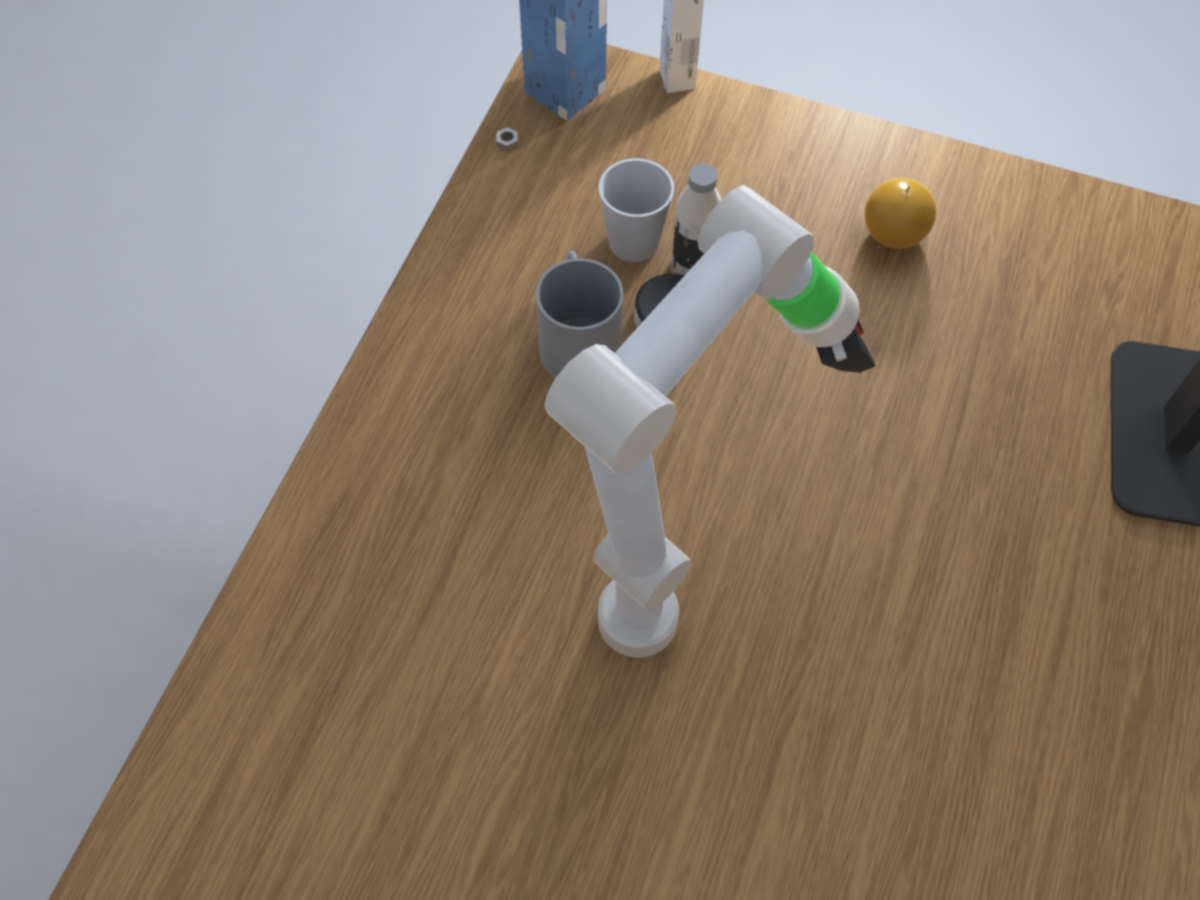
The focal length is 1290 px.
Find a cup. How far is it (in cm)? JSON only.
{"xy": [635, 196], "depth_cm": 150.2}
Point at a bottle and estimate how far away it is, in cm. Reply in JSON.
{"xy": [693, 216], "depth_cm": 139.4}
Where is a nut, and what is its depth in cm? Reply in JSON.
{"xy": [509, 144], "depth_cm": 158.1}
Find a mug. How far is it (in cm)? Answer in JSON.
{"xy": [577, 305], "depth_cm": 144.5}
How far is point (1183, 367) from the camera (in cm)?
143.2
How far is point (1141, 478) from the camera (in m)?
1.363
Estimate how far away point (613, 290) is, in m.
1.388
